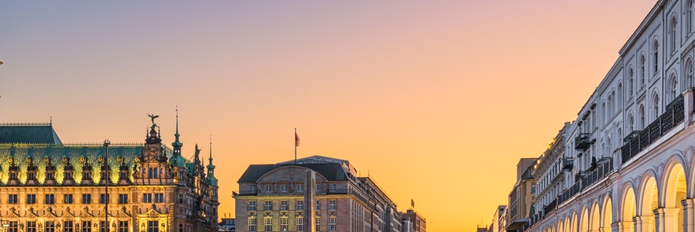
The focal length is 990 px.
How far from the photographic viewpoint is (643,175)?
130ft

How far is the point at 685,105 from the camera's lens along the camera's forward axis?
1213 inches

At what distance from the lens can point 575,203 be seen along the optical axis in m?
63.9

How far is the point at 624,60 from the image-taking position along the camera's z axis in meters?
63.4

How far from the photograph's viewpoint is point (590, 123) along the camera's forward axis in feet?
250

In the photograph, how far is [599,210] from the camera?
51.4 metres

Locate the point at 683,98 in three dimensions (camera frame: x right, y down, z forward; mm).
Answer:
(10584, -534, 31264)

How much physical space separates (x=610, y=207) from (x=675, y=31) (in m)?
9.17

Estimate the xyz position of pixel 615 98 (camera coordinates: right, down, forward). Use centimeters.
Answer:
(1755, -111, 6487)

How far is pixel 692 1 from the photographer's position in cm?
4527

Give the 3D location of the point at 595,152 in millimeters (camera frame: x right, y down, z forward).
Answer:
(17763, 2664, 70872)

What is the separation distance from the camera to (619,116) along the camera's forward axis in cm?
6221

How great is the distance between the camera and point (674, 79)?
4847 cm
